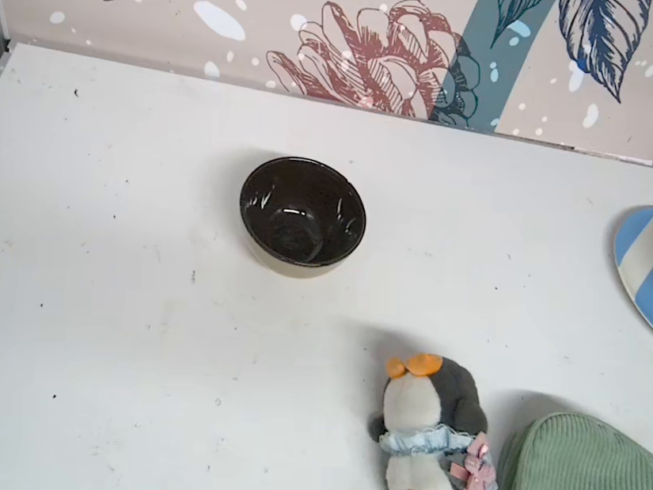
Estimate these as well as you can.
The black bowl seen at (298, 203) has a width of 11.0 centimetres.
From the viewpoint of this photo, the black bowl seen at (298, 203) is 50.9 centimetres away.
